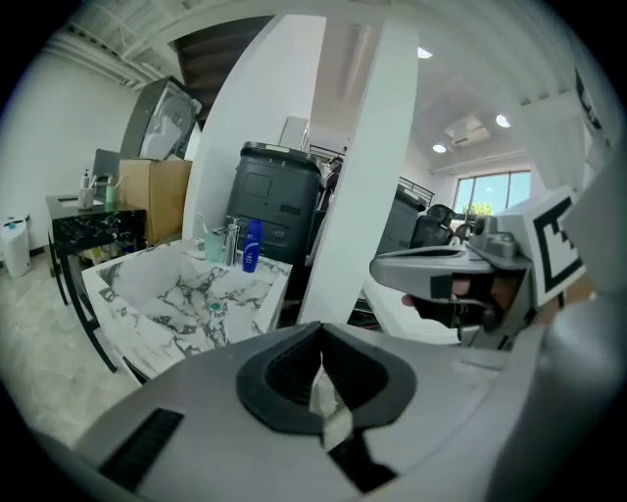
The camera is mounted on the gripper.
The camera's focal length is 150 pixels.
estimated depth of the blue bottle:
457 millimeters.
